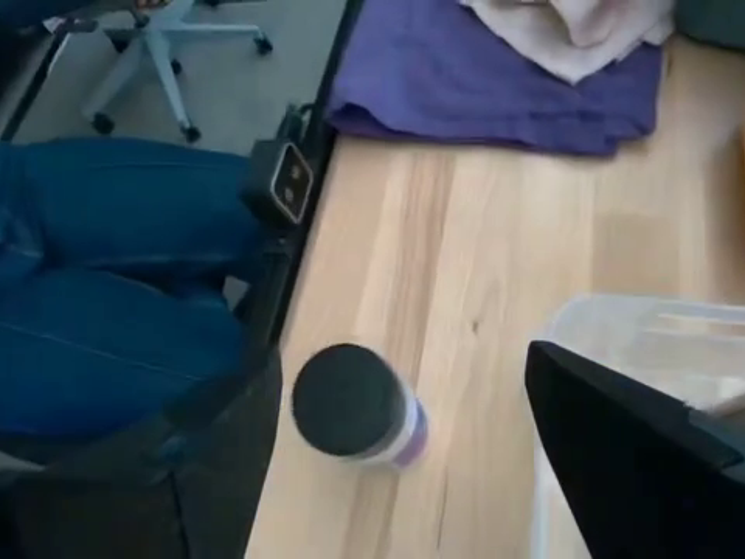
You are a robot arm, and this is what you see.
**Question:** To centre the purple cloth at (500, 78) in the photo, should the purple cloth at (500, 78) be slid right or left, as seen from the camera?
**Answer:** left

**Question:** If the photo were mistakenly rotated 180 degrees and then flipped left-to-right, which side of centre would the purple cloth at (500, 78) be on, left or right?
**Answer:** right

